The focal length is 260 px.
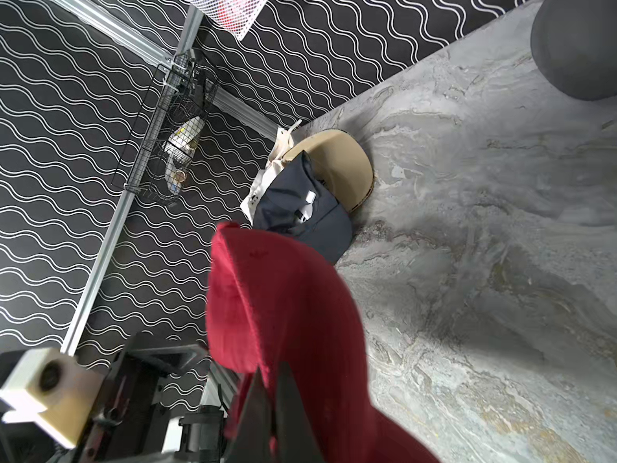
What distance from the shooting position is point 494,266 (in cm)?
33.6

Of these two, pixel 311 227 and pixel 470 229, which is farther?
pixel 311 227

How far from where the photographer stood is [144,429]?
20.3 centimetres

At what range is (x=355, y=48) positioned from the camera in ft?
1.895

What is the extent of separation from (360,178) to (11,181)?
0.777m

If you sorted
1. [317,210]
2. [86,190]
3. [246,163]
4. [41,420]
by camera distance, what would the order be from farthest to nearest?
[246,163] > [86,190] > [317,210] > [41,420]

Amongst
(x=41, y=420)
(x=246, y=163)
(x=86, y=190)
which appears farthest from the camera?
(x=246, y=163)

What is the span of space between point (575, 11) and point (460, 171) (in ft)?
0.619

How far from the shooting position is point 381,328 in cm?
41.8

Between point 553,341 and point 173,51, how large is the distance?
932 millimetres

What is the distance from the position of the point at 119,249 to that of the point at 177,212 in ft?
0.583

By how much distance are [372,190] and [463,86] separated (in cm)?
20.1

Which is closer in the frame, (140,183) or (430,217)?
(430,217)

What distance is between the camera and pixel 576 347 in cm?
27.0

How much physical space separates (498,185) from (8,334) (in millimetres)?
966

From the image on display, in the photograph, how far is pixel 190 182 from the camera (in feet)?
2.516

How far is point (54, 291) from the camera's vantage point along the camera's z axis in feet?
1.856

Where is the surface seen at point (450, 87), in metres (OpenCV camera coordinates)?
(0.228, -0.220, 0.461)

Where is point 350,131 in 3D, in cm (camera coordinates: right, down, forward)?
(9.5, -22.1, 63.5)

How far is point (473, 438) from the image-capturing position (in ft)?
0.987

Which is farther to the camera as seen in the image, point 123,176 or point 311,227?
point 123,176

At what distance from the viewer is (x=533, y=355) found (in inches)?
11.38

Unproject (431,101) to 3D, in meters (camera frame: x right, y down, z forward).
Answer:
(0.209, -0.210, 0.482)
